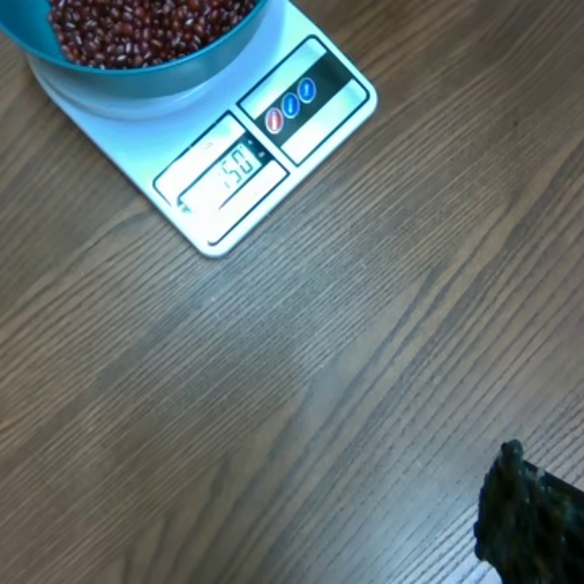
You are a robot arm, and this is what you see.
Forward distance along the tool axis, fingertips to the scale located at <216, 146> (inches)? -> I'd say 10.4 inches.
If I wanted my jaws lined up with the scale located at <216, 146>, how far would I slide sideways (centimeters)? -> From here, 1.4 centimeters to the left.
